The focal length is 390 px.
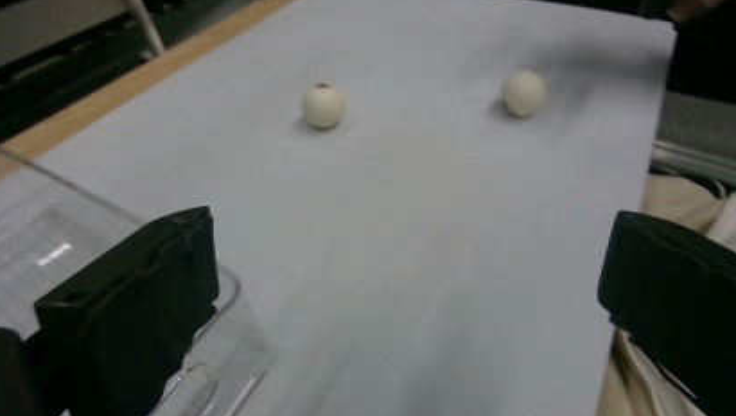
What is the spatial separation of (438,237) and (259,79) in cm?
29.0

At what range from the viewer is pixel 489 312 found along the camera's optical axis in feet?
0.80

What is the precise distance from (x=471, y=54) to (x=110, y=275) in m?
0.47

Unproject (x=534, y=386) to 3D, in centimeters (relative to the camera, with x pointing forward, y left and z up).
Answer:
(21.4, -9.2, -9.9)

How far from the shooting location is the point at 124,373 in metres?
0.06

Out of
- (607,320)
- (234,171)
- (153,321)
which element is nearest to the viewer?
(153,321)

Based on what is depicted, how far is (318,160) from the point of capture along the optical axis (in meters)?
0.35

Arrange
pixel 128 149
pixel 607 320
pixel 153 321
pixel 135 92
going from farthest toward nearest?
pixel 135 92
pixel 128 149
pixel 607 320
pixel 153 321

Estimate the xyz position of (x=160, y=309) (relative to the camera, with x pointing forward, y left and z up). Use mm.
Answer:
(70, 38, -18)

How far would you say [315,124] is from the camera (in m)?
0.37

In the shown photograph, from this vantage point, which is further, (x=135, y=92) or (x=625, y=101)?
(x=135, y=92)

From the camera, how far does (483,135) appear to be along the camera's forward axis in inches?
14.11

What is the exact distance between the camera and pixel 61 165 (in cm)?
35.8

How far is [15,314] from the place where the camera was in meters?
0.26

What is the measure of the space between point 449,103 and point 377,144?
3.80 inches

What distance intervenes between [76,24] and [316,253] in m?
1.76

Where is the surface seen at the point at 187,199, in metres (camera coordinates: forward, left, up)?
(0.322, 0.149, 0.007)

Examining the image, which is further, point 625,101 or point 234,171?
point 625,101

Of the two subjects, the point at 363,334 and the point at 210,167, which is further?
the point at 210,167

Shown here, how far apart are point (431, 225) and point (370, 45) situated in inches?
11.46

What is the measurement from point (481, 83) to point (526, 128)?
0.271 ft

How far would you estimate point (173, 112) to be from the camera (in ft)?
1.34

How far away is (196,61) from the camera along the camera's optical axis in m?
0.48
